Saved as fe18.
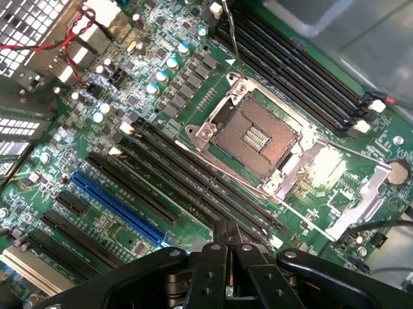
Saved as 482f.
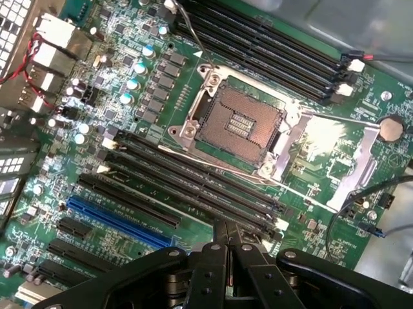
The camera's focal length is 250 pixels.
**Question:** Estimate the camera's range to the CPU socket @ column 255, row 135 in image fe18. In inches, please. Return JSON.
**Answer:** {"result_in": 8.5}

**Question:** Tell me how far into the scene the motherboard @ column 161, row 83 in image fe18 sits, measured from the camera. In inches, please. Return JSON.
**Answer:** {"result_in": 8.4}

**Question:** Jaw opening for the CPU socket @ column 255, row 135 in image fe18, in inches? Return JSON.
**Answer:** {"result_in": 2.3}

